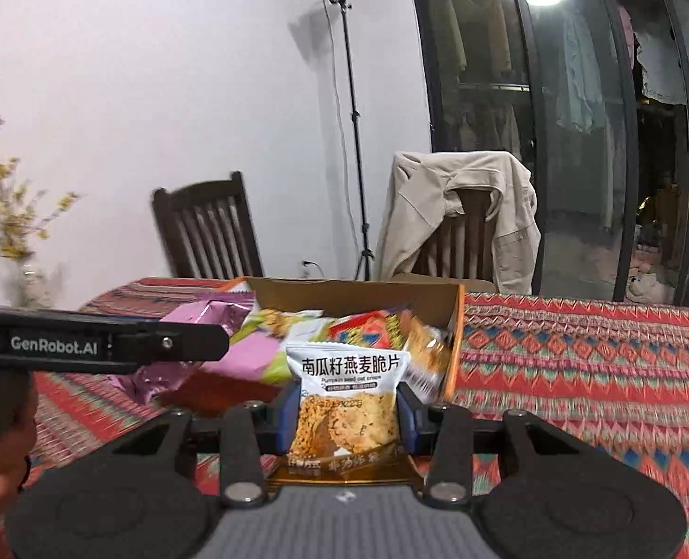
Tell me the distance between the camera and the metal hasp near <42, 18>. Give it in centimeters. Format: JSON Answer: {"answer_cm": null}
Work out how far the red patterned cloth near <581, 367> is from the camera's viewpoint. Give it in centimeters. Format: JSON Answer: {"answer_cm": 32.0}
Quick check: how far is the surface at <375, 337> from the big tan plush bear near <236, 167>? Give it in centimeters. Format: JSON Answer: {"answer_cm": null}
